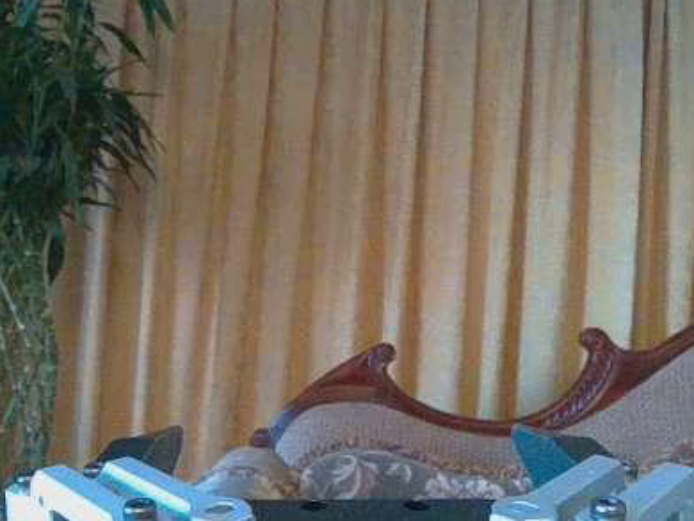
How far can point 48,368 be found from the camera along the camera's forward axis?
1903mm

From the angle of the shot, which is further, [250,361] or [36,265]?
[250,361]

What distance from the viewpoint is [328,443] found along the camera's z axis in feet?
5.571

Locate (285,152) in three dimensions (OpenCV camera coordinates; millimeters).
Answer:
(-219, -382, 2476)

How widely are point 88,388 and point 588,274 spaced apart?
1.786 metres

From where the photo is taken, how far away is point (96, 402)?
2451 millimetres

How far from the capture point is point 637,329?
237.8 cm

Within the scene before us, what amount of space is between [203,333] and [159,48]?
3.411 ft

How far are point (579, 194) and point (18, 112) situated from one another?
1.759 meters

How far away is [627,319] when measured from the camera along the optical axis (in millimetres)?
2333

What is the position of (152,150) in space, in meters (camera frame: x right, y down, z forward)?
(-0.692, -0.390, 2.461)

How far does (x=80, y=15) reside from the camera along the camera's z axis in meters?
1.907

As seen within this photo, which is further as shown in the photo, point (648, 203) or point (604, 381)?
point (648, 203)

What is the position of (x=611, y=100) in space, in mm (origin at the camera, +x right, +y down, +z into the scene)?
(887, -538, 2408)

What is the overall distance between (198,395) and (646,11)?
204.5 centimetres

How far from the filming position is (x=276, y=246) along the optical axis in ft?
8.078

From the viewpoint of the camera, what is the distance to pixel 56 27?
2009mm

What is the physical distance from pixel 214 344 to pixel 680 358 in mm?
1477

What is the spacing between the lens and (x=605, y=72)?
7.946 ft

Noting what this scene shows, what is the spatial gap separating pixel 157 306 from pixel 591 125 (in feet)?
5.352

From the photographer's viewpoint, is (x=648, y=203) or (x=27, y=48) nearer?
(x=27, y=48)
